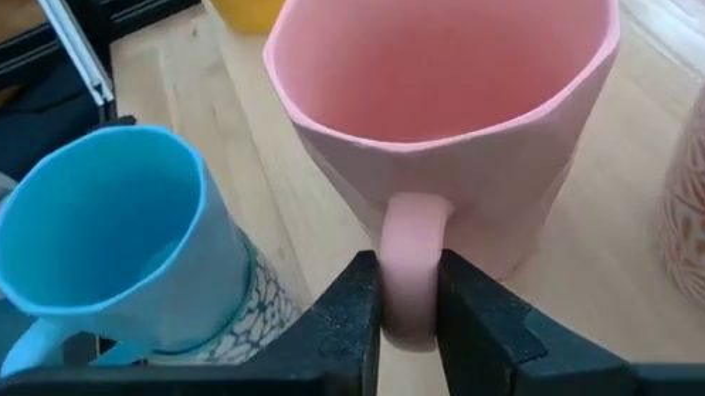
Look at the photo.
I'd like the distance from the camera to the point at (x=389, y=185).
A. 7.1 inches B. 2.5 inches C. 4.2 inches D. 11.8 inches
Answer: C
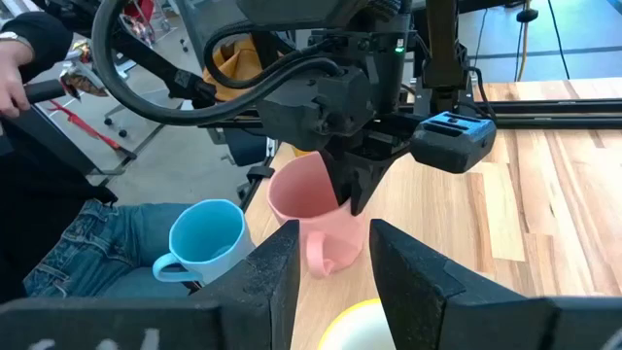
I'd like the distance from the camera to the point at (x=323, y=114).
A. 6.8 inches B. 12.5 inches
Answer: A
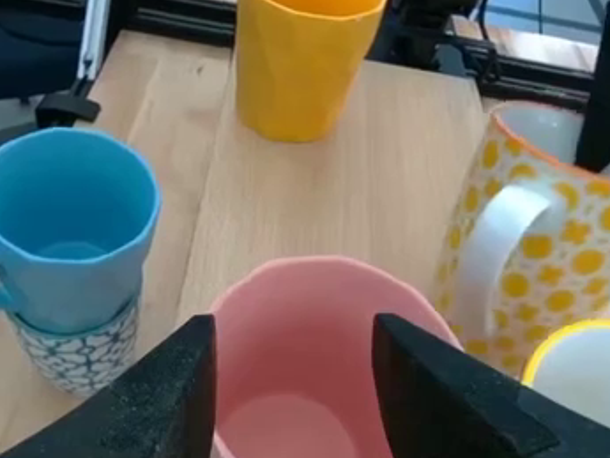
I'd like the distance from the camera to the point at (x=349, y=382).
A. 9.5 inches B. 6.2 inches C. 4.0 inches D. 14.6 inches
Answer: A
